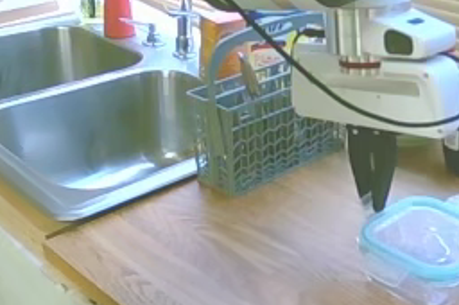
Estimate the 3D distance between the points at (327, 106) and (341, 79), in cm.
3.7
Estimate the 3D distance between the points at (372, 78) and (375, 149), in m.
0.078
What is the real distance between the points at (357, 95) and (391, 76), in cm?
4.8
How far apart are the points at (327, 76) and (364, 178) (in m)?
0.118
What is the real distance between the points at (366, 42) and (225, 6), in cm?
13.9
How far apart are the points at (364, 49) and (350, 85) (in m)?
0.062
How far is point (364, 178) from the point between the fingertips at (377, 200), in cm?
3.1
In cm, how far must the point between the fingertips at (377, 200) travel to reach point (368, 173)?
3.6
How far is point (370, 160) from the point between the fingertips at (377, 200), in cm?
5.2
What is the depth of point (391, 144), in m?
0.733
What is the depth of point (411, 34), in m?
0.636
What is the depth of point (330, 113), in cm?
75.0
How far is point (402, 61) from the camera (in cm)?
65.3
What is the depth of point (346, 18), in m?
0.660
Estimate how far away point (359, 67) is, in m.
0.686
